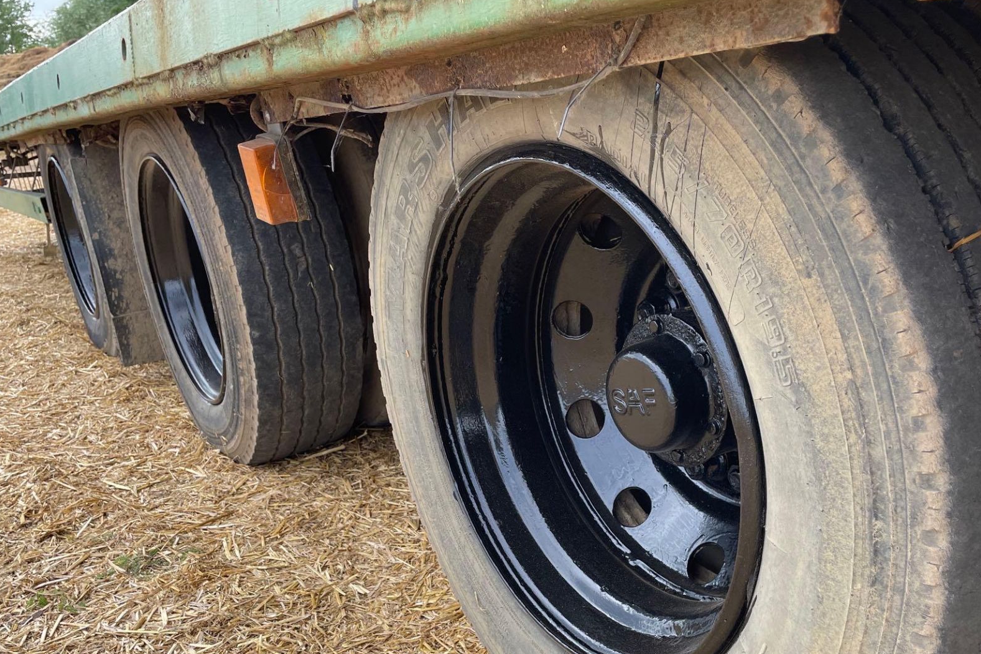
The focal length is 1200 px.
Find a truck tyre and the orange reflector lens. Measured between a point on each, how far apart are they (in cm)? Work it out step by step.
Truck tyre: pixel (242, 289), depth ~ 231.6 cm
Orange reflector lens: pixel (267, 182), depth ~ 194.2 cm
Difference in the image plane ~ 18.1 cm
Depth difference = 231.6 - 194.2 = 37.4 cm
Straight-line distance = sqrt(difference in the image plane**2 + depth difference**2) = sqrt(18.1**2 + 37.4**2) = 41.5 cm
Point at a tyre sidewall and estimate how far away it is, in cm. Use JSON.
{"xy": [806, 481], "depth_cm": 120.2}
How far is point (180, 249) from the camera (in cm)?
283.1
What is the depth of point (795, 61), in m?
1.134
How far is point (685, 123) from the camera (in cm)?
120.8
